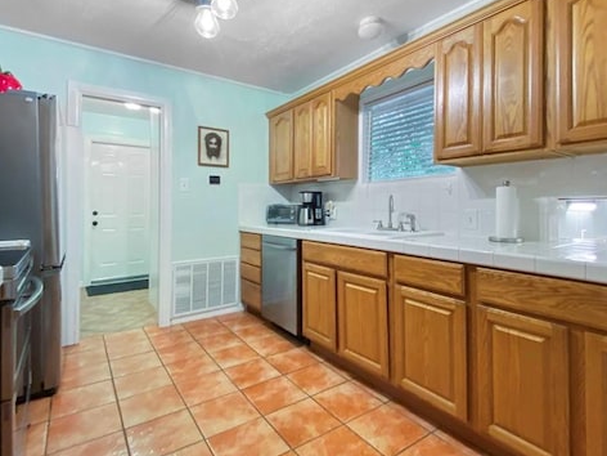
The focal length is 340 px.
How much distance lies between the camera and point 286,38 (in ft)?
8.00

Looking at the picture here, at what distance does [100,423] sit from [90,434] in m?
0.09

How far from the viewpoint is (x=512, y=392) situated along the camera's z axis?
134 centimetres

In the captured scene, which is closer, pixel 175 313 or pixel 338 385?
pixel 338 385

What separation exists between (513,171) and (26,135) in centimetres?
263

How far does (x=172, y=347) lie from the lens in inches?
106

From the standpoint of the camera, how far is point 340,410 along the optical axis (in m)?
1.84

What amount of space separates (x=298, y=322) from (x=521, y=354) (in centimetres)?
158

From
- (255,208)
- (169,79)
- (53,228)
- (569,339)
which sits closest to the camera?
(569,339)

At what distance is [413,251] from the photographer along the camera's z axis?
5.51 ft

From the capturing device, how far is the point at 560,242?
1.62 m

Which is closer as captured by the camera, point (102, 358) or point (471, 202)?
point (471, 202)

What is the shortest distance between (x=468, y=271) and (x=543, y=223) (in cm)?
65

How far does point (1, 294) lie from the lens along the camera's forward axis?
117cm

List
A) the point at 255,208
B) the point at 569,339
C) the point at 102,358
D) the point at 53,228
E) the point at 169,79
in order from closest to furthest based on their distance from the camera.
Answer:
the point at 569,339, the point at 53,228, the point at 102,358, the point at 169,79, the point at 255,208

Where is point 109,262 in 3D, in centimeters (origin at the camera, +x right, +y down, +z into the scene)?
(-265, 45, 484)

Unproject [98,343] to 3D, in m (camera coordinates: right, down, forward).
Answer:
(-1.59, 0.88, 2.79)

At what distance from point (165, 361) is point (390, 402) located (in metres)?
1.53

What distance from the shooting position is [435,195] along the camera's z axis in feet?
7.46

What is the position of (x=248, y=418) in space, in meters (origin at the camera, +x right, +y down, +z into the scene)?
(-0.27, 0.95, 1.78)

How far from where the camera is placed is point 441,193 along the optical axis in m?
2.23

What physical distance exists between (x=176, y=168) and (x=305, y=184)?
4.10 ft

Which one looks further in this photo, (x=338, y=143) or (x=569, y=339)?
(x=338, y=143)
